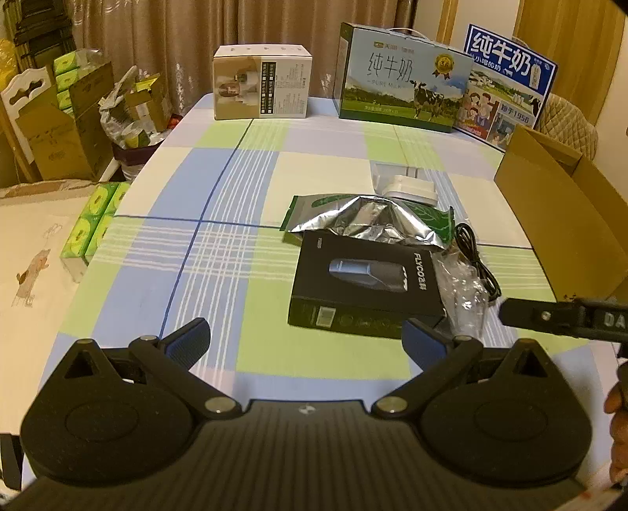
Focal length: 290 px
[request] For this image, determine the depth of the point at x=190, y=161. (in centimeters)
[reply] 41.6 cm
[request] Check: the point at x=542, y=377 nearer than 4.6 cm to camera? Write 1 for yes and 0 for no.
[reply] 0
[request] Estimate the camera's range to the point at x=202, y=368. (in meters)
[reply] 0.218 m
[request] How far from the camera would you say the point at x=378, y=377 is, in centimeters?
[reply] 22.7 cm
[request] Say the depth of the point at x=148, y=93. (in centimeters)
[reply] 77.9 cm
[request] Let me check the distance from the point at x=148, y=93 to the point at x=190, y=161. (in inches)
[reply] 25.3 in
